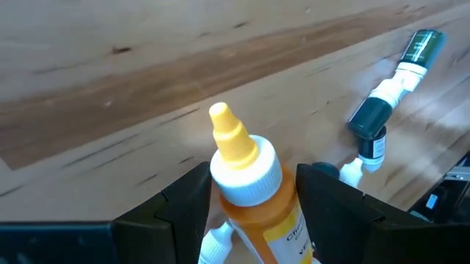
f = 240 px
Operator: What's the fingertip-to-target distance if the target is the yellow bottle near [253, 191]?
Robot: 0.9 inches
